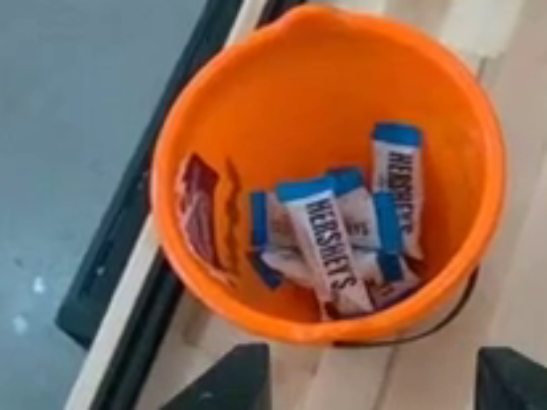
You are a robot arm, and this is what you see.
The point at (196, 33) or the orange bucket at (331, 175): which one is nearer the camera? The orange bucket at (331, 175).
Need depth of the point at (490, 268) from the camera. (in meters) 0.514 m.
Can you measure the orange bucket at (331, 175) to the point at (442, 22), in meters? 0.166 m.
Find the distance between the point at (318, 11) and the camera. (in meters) 0.431 m.
